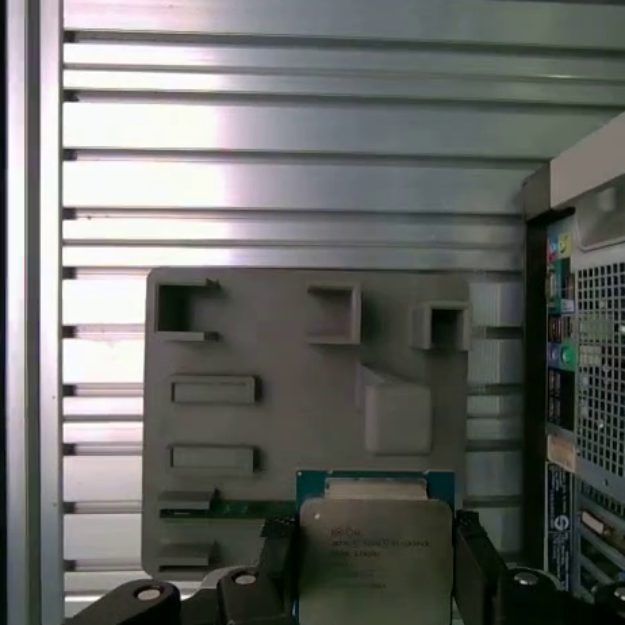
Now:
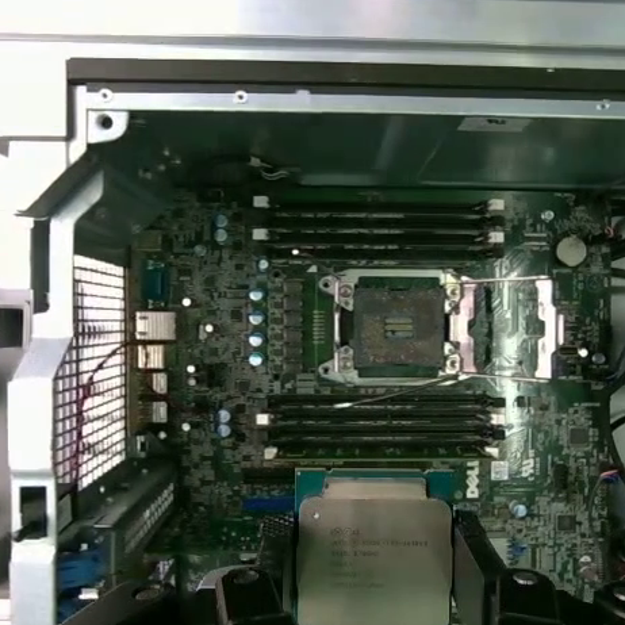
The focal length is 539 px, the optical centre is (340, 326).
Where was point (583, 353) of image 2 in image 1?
out of view
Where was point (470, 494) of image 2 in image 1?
out of view
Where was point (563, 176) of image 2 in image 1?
out of view
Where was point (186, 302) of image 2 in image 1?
hidden
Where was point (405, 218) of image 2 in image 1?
out of view
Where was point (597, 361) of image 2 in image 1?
out of view
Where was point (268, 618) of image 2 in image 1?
on the gripper
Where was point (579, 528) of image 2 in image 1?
out of view
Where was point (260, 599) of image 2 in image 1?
on the gripper
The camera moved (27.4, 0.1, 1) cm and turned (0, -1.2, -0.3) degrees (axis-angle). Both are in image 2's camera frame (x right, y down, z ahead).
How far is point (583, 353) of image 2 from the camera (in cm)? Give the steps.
In image 1: out of view, so can't triangulate
Estimated depth ≈ 34.5 cm
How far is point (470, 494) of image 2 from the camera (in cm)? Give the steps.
In image 1: out of view, so can't triangulate
Estimated depth ≈ 35.4 cm
